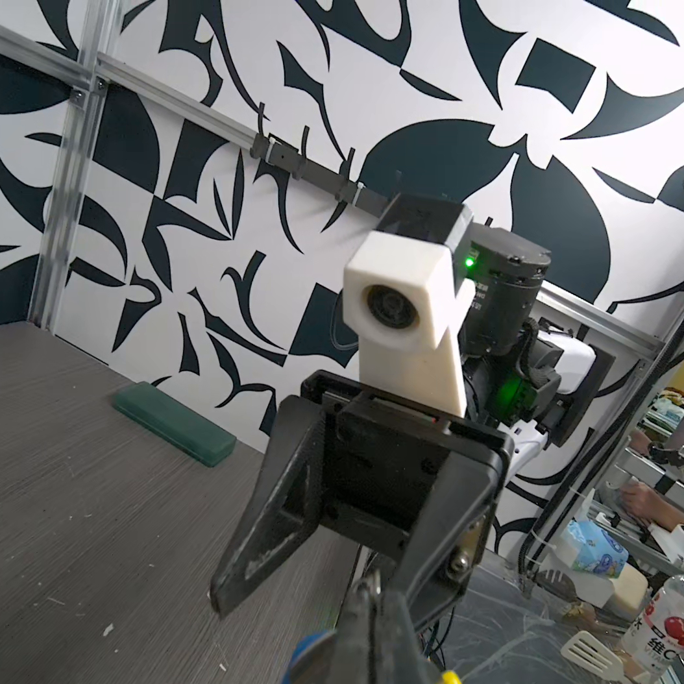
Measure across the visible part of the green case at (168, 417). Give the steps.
Actual size ≈ 20.3 cm
Opposite edges: (122, 389), (228, 455)
Size in the image = √((228 - 122)² + (455 - 389)²) = 125 px
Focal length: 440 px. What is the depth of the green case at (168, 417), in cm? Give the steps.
Depth = focal length × actual size / size in the image = 440 × 20.3 / 125 = 71.5 cm
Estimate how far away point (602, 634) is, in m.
0.743
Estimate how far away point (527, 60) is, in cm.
63.7
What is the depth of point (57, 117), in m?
0.719
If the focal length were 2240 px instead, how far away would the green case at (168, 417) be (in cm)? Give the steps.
Depth = focal length × actual size / size in the image = 2240 × 20.3 / 125 = 363.8 cm
